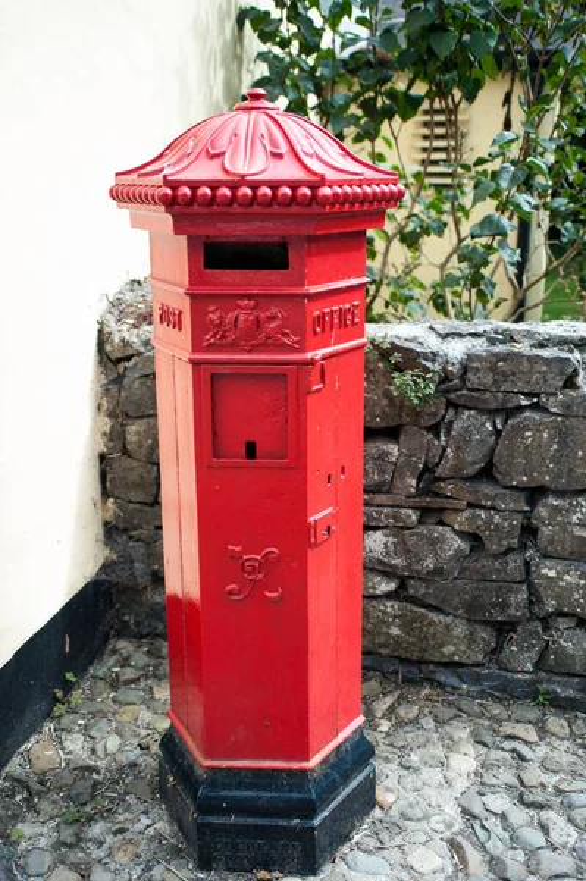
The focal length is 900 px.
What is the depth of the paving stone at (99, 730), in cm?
321.4
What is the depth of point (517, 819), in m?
2.79
